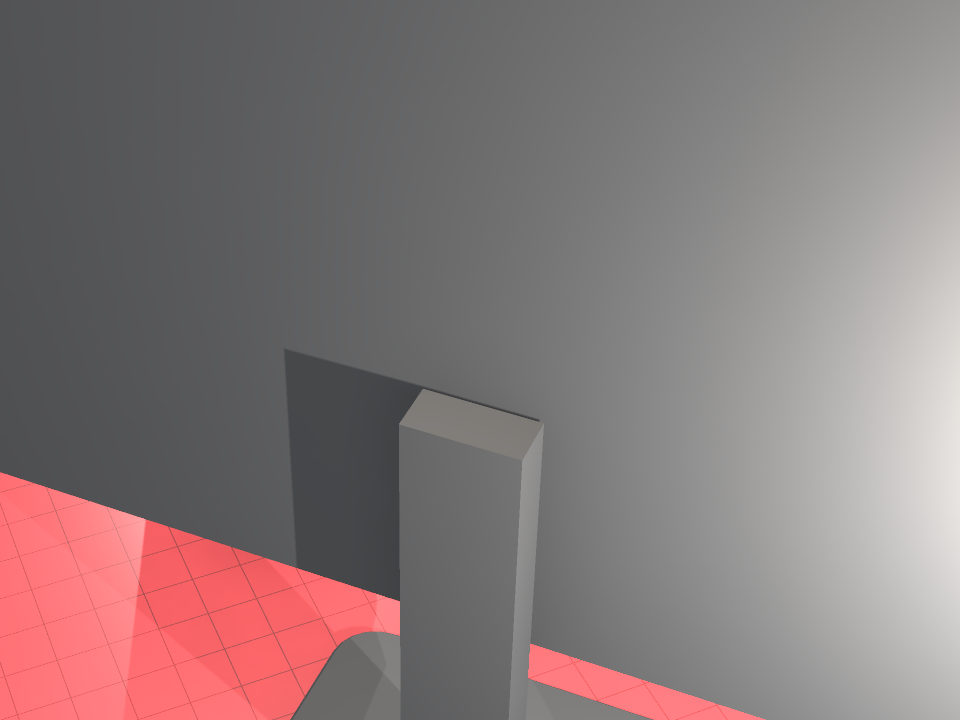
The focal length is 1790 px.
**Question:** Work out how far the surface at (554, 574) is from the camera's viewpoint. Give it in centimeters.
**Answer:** 80.1 cm

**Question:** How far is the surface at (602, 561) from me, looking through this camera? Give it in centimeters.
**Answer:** 78.5 cm

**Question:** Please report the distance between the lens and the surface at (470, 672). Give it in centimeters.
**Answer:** 82.3 cm

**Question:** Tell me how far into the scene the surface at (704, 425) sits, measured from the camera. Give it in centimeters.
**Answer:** 71.6 cm

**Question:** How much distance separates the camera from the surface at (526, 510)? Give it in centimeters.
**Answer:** 75.8 cm

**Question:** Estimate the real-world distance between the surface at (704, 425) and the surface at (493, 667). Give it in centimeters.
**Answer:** 17.2 cm

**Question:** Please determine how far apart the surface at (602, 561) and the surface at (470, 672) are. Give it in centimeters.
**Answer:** 8.9 cm

